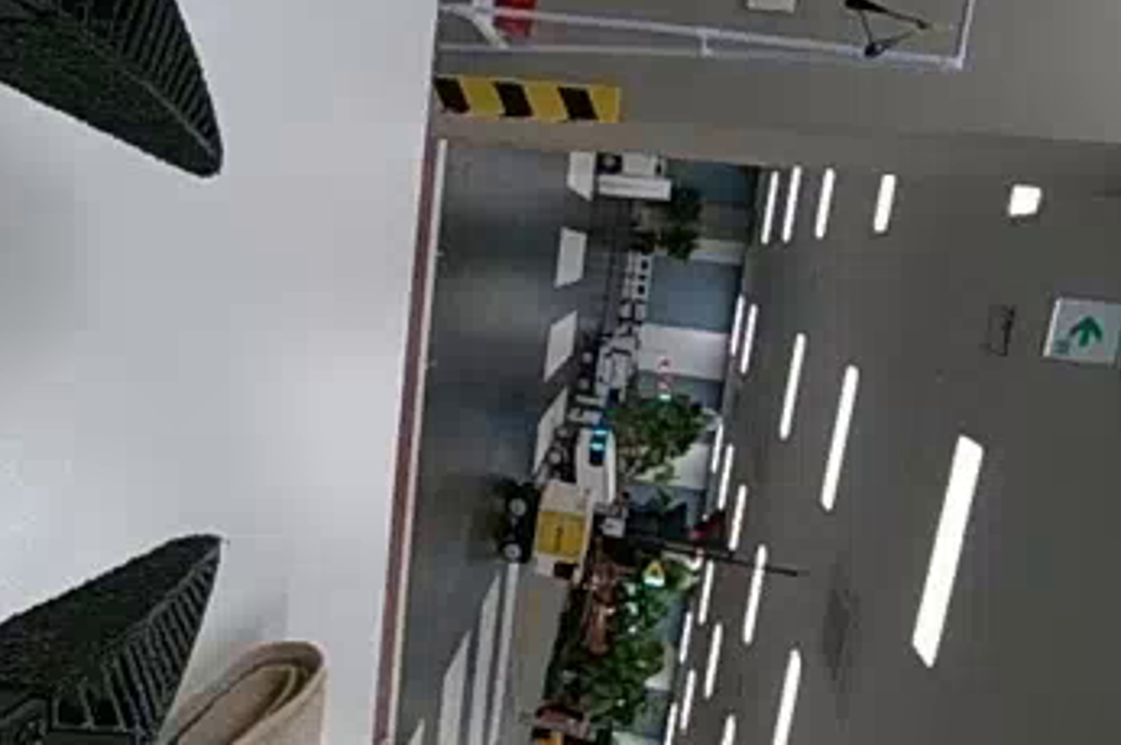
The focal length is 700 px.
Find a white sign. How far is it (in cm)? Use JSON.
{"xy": [1086, 335], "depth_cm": 252.9}
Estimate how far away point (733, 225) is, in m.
13.267
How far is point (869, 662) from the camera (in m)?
4.604
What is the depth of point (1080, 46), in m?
1.658
